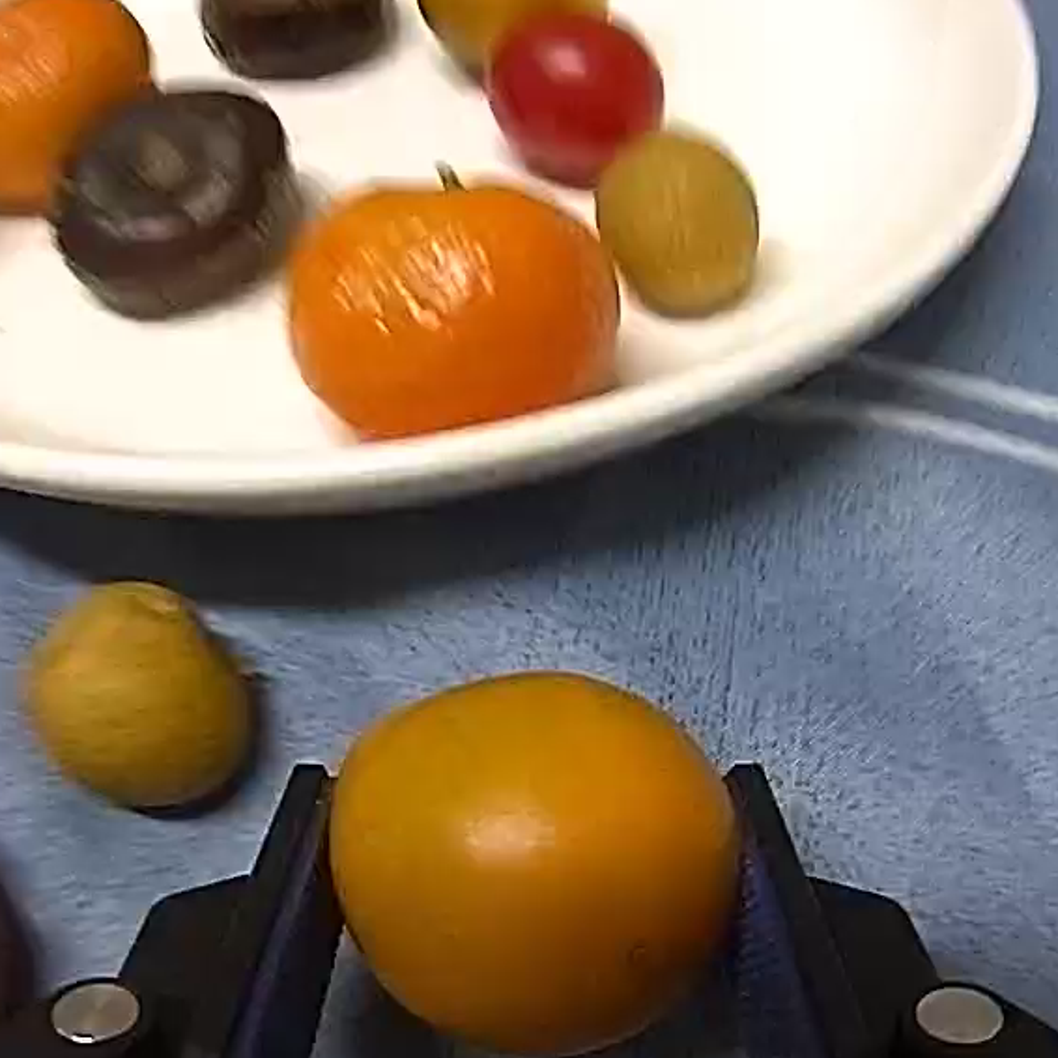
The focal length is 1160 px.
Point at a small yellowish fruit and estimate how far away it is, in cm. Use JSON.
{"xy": [139, 694], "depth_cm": 12.7}
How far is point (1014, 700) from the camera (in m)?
0.142
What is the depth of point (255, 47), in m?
0.218
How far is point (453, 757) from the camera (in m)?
0.104
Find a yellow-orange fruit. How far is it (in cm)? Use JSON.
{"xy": [537, 862], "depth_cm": 9.7}
